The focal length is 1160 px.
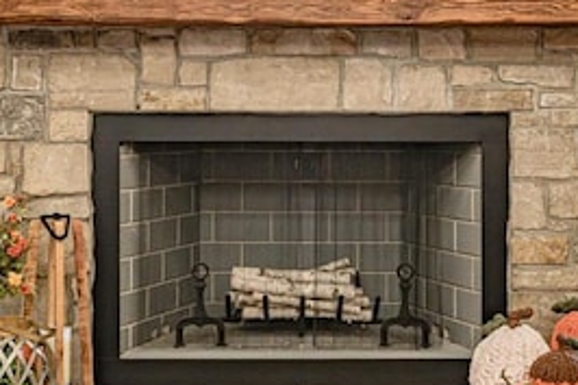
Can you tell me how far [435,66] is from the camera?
3528mm

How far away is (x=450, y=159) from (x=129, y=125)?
3.47ft

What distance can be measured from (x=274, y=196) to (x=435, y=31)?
0.85 meters

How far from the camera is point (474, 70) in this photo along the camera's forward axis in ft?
11.6

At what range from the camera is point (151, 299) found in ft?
12.4

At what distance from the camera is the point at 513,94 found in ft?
11.6

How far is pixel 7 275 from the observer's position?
3.26m

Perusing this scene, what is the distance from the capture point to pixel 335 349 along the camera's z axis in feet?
12.4

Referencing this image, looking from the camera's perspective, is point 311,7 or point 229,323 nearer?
point 311,7

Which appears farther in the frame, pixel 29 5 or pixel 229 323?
pixel 229 323

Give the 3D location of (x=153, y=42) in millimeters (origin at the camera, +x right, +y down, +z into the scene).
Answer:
(-413, -456, 3507)

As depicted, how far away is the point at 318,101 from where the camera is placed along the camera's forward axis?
352 cm

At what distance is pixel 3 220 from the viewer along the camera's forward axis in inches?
132

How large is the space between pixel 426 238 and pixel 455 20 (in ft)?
2.82

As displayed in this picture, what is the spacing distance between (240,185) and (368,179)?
44 cm

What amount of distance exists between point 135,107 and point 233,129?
1.00 ft

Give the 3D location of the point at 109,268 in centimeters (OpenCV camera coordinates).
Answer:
(-55, 23, 355)

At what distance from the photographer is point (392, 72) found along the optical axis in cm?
353

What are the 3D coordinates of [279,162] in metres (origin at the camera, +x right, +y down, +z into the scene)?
(-0.03, -0.10, 3.97)

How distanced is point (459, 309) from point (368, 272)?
1.37ft
